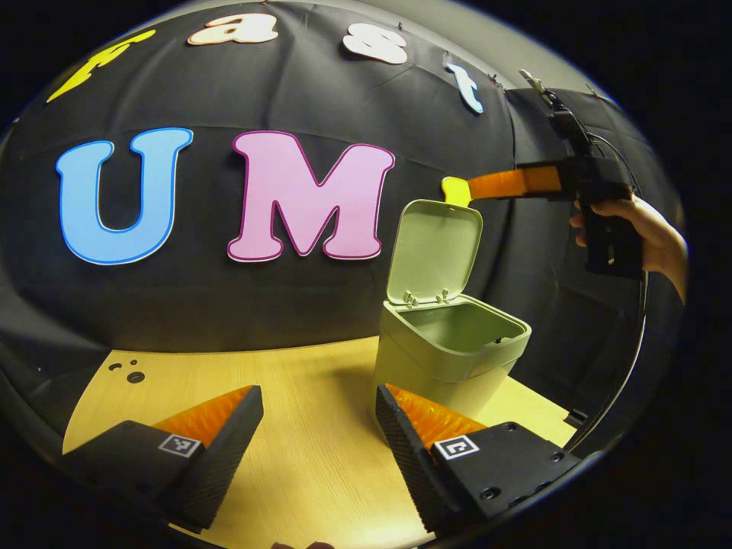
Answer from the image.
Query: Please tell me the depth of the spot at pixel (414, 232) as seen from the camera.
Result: It's 0.384 m away.
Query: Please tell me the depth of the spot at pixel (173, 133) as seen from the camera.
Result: It's 0.275 m away.
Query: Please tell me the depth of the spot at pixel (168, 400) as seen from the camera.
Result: It's 0.328 m away.
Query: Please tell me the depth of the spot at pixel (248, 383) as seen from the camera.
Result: It's 0.461 m away.
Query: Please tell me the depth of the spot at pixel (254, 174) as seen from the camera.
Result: It's 0.390 m away.
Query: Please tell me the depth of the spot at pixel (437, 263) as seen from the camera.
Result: It's 0.434 m away.
